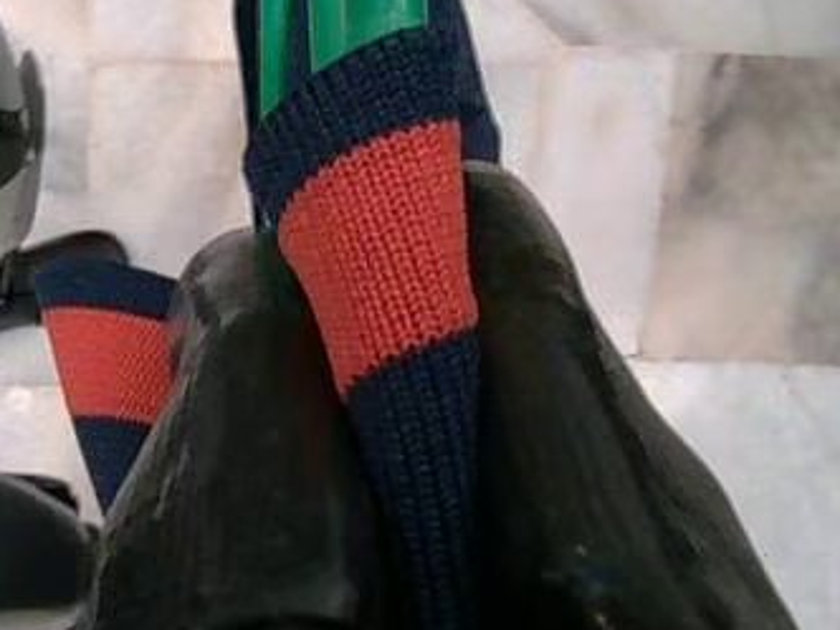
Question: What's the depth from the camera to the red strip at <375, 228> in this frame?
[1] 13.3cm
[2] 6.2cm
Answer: [2]

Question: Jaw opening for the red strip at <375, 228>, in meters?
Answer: 0.011m

